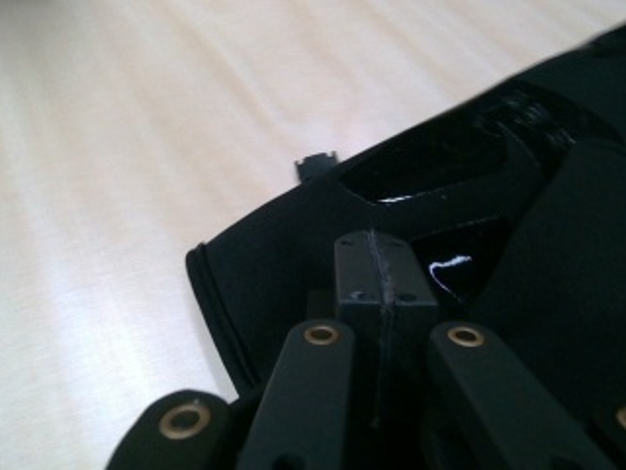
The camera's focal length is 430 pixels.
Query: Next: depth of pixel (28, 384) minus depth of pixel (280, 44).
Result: -1.9 in
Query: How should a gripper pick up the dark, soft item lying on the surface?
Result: Gently pinch a fold or edge.
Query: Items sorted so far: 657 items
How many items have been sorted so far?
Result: 657 items
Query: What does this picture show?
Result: It shows a black gripper positioned over a black fabric item with shiny patches on a light wood-grained surface.
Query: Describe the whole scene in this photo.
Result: A black fabric item with glossy black patches lies on a pale, wood-grained surface. In the foreground, a dark gripper with brass-coloured rings at its joints reaches over the fabric with its jaws together. A small black piece sticks out from behind the fabric's upper edge.
